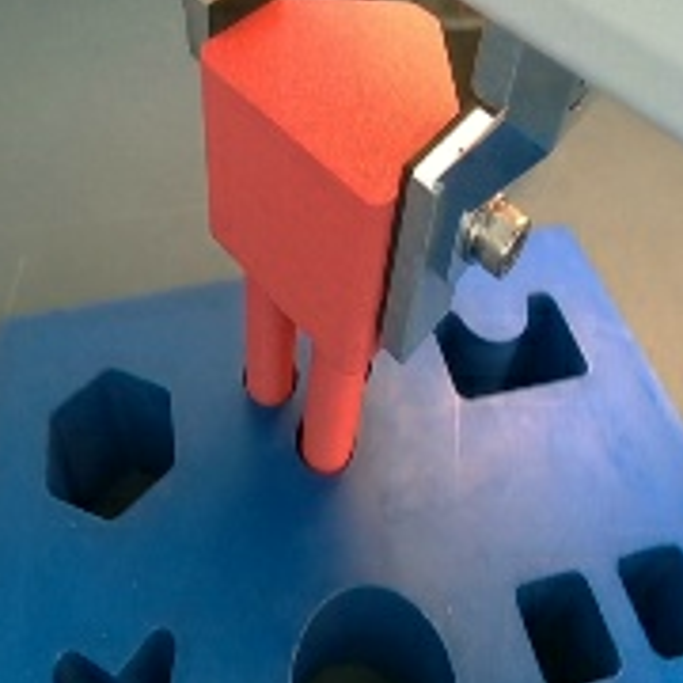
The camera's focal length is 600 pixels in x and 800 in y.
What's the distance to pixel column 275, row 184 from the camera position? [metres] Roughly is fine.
Around 0.13 m
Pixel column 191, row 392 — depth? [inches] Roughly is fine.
Around 8 in
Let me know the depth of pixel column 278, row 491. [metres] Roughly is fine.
Around 0.18 m
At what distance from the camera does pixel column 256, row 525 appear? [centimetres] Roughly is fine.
Around 18 cm
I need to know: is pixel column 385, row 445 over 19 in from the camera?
No
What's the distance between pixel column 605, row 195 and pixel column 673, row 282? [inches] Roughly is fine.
Around 2 in
